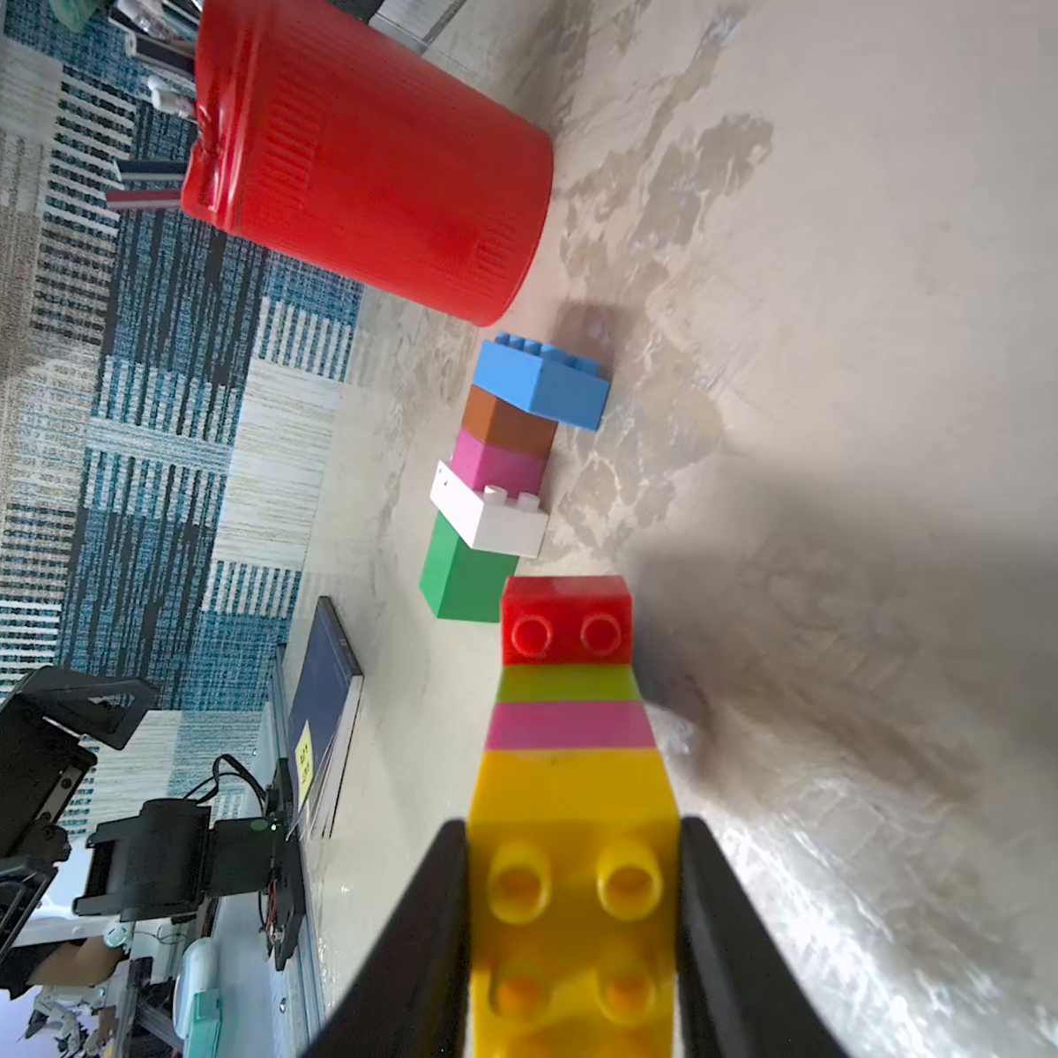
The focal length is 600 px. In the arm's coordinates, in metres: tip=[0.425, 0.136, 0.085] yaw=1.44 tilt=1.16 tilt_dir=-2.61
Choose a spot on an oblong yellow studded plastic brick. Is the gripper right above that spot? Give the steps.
Oblong yellow studded plastic brick: pixel (573, 878)
Going straight down, the gripper lands at: (837, 835)
Gap right in the image ≈ 0.011 m (measured in the arm's xy plane; from this camera angle, the point appears left of the landing spot)
Gap up in the image ≈ 0.000 m
Image right, in the arm's axes = (cos(yaw), sin(yaw)) = (cos(1.44), sin(1.44)) = (0.130, 0.991)
Image up, in the arm's axes = (-sin(yaw), cos(yaw)) = (-0.991, 0.130)
Move = gap right * image right + gap up * image up = 0.011 * (0.130, 0.991) + 0.000 * (-0.991, 0.130) = (0.001, 0.011) m
Goal = tip + move = (0.425, 0.136) + (0.001, 0.011) = (0.426, 0.147) m
Length of the move = sqrt(0.001^2 + 0.011^2) = 0.011 m
Lined up (within 0.02 m)? 0.011 < 0.02, so yes
